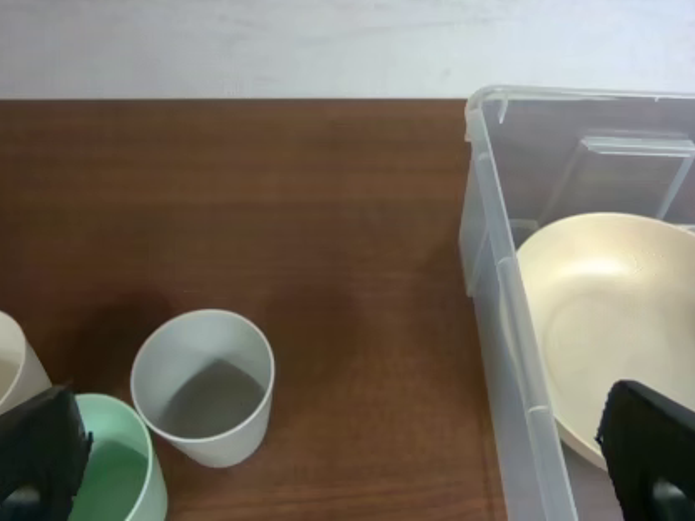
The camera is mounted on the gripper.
closer_to_gripper the white bowl at (654,311) or the pale green cup - The pale green cup.
